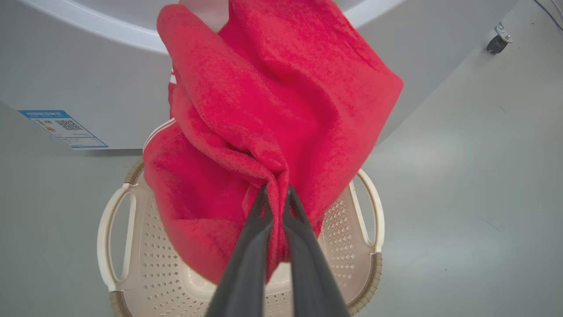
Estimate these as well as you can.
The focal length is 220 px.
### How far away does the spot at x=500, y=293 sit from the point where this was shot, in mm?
366 millimetres

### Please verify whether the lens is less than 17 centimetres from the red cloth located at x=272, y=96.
yes

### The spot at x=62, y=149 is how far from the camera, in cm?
37.3 centimetres

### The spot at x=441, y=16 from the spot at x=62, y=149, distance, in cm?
58.9 centimetres

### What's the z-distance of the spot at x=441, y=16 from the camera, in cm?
19.9 centimetres

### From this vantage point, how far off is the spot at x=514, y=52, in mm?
727 millimetres

